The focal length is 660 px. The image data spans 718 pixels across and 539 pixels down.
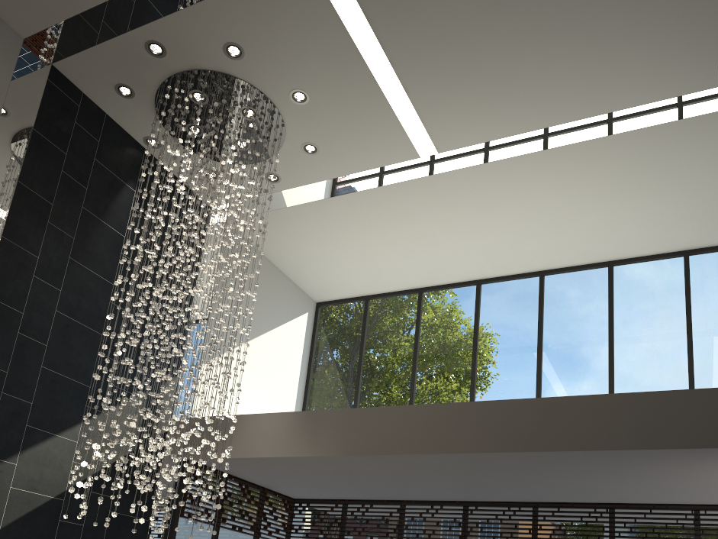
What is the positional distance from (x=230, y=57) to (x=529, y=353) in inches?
191

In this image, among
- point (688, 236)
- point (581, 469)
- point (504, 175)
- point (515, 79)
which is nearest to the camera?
point (581, 469)

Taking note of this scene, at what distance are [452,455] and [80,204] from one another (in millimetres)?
4336

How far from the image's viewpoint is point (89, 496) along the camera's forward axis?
19.9ft

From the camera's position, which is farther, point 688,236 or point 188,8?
point 688,236

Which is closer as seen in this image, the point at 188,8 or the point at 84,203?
the point at 188,8

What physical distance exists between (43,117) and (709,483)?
7062 mm

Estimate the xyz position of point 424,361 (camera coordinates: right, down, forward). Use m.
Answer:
(0.92, 1.26, 9.15)

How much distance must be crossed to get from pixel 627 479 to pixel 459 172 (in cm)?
364

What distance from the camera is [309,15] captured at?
237 inches

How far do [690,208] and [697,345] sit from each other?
1542 mm

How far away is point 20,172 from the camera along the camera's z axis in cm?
623

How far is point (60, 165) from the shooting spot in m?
6.65

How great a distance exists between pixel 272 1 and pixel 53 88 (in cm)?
237

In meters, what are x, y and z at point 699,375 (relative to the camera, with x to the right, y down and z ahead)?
(3.90, 1.18, 7.43)

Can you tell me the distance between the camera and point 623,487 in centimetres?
632

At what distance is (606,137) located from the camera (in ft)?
22.3

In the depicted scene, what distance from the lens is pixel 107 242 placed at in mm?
6965

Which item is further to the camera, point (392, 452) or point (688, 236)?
point (688, 236)

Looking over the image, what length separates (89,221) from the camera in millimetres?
6814

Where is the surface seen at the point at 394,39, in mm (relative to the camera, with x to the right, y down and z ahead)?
(298, -1872, 6132)

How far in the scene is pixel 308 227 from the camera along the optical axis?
28.6ft

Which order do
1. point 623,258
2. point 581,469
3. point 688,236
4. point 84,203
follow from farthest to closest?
point 623,258 > point 688,236 > point 84,203 > point 581,469
